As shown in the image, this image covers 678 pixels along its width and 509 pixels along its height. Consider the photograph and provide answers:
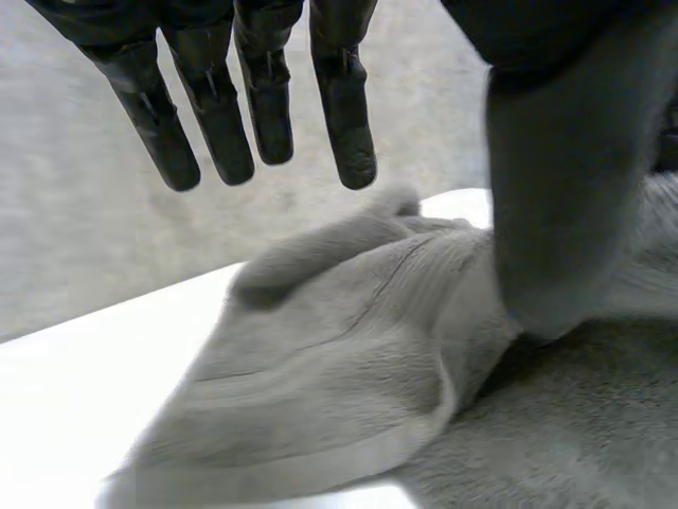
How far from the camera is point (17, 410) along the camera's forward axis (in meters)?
0.33

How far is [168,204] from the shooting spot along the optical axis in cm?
54.7

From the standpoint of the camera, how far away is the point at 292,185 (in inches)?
26.11

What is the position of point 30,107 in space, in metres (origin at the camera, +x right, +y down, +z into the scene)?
(-0.333, -0.162, 0.443)

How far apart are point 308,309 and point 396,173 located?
54.0 cm

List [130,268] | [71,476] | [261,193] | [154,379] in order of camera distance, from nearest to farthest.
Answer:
[71,476] → [154,379] → [130,268] → [261,193]

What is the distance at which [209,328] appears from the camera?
16.83 inches

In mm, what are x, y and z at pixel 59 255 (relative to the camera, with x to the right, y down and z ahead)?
(-324, -3, 478)

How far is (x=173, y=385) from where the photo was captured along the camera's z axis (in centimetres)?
33.4

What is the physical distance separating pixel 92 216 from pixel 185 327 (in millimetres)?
189

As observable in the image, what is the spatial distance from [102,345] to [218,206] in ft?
0.80

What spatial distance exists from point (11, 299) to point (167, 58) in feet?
1.11

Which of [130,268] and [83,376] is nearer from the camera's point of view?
[83,376]

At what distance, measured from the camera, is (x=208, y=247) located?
58.9 cm

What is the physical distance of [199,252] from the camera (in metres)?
0.58

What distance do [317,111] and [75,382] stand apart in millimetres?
504

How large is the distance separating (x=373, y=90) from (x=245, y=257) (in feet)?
1.24

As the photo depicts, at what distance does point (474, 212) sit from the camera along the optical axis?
69.9 centimetres

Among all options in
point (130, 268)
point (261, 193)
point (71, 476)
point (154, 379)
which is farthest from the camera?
point (261, 193)

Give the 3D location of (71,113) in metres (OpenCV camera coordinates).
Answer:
(-0.304, -0.163, 0.467)

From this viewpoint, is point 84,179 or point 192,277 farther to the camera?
point 192,277

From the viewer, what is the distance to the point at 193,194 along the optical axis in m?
0.56
